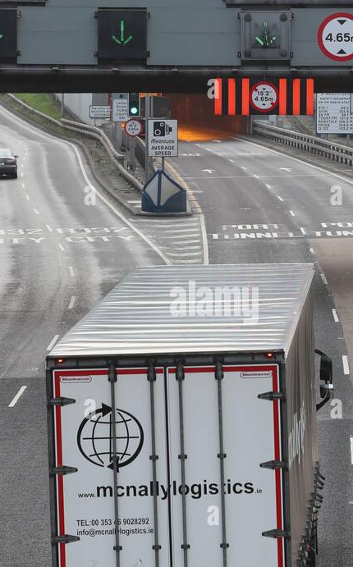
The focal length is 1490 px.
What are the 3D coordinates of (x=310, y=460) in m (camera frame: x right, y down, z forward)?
(1.57, 2.07, 17.24)

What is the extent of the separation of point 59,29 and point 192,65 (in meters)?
3.15

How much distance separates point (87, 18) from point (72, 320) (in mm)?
7624

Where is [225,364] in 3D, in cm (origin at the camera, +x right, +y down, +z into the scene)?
(42, 70, 1285)

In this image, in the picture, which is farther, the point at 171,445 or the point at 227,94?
the point at 227,94

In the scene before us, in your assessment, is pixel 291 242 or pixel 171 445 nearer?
pixel 171 445

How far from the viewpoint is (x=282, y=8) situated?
34.0 meters

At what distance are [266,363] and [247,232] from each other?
129ft

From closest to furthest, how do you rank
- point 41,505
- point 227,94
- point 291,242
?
point 41,505
point 227,94
point 291,242

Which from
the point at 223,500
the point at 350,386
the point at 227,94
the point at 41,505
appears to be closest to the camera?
the point at 223,500

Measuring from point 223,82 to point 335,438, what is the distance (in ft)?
42.5

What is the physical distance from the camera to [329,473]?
2327 cm

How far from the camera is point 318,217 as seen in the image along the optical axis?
56.7 meters

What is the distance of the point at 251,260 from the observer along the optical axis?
45206mm

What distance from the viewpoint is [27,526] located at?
2096 cm

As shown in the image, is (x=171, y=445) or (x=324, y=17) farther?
(x=324, y=17)

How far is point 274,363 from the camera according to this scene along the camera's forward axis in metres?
12.9

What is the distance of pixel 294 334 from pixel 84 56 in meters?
20.6

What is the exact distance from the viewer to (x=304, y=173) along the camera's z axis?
75.7m

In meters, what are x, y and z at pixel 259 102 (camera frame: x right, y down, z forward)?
(2.08, -4.51, 37.29)

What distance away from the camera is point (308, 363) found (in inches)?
689

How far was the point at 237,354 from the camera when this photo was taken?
12797 mm

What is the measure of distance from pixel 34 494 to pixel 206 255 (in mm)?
24049
